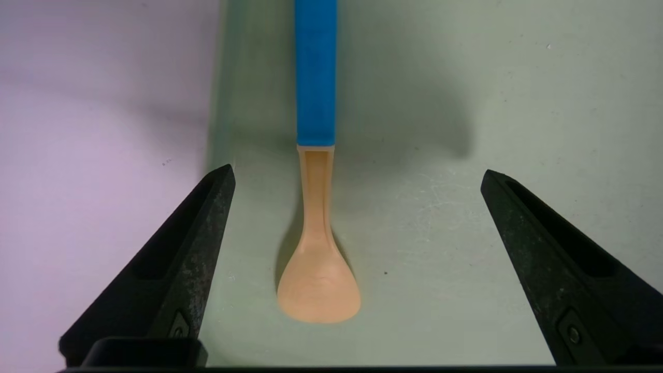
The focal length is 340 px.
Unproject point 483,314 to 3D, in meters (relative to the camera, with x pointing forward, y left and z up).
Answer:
(0.178, -0.082, -0.067)

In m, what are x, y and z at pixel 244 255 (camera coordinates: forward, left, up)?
(0.163, 0.042, -0.033)

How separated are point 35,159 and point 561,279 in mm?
202

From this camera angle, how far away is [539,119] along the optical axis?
136mm

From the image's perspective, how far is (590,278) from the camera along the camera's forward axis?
0.075 metres

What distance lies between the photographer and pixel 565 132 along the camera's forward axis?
13.8 cm

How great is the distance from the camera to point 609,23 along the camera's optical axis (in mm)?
122

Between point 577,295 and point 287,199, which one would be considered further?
point 287,199

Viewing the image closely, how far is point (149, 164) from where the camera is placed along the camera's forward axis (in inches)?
5.82

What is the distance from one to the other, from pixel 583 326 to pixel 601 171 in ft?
0.336

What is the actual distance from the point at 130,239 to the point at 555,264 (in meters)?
0.175

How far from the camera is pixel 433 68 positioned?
5.07 inches

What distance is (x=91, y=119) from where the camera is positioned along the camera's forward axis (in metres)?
0.140

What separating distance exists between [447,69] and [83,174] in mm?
164

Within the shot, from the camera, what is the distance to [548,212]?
95 mm

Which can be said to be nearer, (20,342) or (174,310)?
(174,310)

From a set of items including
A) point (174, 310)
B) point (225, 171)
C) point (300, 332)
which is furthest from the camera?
point (300, 332)

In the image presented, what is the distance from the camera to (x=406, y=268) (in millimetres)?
166

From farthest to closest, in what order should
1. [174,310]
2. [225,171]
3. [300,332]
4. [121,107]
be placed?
[300,332] > [121,107] > [225,171] > [174,310]

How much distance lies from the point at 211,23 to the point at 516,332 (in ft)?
0.699

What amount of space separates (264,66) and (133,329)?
100mm

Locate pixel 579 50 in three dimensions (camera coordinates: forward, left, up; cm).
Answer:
(12.6, -9.5, 5.3)

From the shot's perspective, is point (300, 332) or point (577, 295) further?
point (300, 332)
